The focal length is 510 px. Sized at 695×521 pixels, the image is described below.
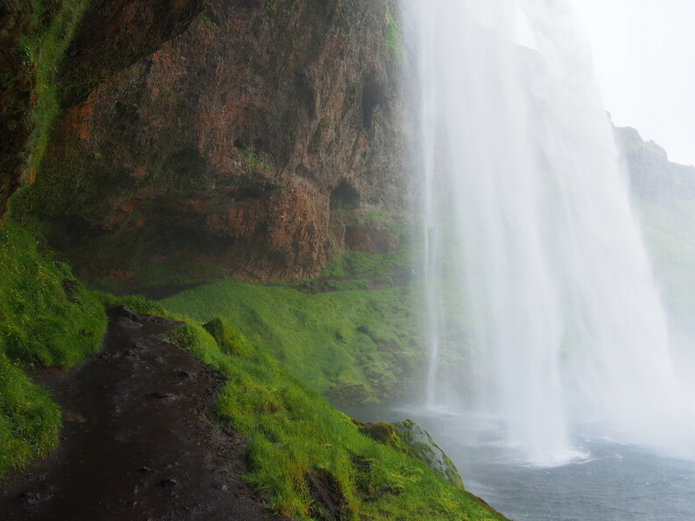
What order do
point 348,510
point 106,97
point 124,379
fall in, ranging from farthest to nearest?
point 106,97 → point 124,379 → point 348,510

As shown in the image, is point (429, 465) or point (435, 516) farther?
point (429, 465)

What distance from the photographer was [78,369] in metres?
9.27

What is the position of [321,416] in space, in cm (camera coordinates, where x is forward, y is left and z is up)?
(1047, 53, -323)

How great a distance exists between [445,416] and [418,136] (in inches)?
1171

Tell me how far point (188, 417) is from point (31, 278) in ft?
17.0

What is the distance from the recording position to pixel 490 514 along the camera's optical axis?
968 cm

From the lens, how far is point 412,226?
49582 millimetres

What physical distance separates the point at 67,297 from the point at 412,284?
3539cm

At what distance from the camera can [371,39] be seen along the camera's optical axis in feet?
109

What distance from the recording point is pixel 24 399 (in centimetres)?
667

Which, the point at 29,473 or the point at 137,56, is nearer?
the point at 29,473

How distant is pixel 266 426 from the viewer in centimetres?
866

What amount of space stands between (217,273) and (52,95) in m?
22.7

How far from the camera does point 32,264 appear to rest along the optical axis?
11.3m

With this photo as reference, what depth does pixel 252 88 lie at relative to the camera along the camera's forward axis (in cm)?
2405

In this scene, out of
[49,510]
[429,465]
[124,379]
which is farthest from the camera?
[429,465]

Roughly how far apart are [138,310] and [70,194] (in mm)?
6322

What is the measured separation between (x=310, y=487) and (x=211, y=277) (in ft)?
79.9

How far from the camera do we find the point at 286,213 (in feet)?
101

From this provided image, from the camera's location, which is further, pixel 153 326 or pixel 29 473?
pixel 153 326

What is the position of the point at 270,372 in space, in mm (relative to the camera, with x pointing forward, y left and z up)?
(12365, 1867, -2714)

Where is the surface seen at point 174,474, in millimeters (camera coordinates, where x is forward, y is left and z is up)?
(6390, 2155, -2679)
